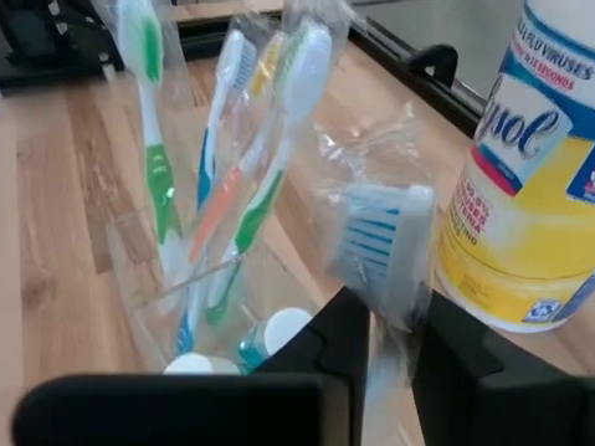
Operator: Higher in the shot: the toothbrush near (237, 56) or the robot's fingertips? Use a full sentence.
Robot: In the shot, the toothbrush near (237, 56) appears higher than the robot's fingertips.
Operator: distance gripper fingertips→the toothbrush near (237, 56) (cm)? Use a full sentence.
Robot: The straight-line distance between the gripper tips and the toothbrush near (237, 56) is 16.1 centimeters.
